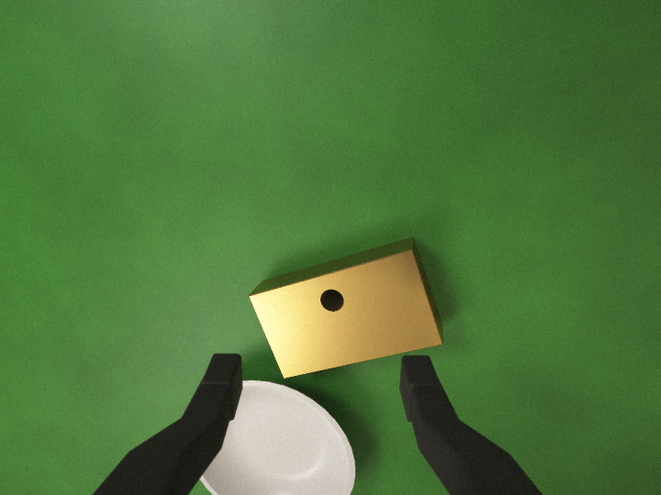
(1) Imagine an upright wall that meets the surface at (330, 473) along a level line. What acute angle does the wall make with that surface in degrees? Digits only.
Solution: 51
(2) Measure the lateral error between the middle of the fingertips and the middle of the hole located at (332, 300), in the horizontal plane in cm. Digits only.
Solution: 0.8
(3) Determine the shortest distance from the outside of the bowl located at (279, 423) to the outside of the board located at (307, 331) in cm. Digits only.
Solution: 0.4
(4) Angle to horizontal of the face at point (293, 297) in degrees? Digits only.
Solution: 0
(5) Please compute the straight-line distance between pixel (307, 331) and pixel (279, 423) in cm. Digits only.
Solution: 7.1
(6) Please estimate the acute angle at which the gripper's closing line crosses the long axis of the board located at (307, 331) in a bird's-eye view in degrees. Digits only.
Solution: 21
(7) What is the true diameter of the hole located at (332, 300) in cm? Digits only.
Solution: 1.1
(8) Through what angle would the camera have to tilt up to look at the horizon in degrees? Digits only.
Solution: 69
